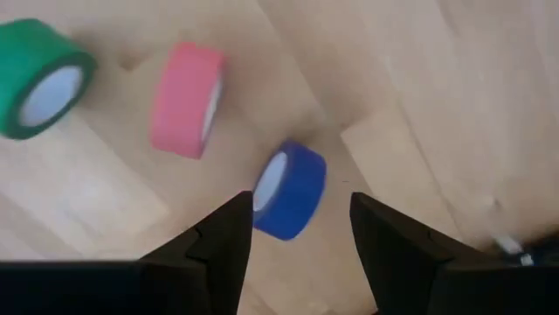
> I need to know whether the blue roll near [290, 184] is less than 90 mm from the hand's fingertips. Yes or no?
Yes.
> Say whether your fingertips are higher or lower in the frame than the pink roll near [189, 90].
Lower.
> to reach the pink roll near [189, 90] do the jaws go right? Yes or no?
No.
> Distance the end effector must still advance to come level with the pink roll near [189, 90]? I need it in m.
Approximately 0.036 m.
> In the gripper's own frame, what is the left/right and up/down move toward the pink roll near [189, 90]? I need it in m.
Left 0.051 m, then up 0.039 m.
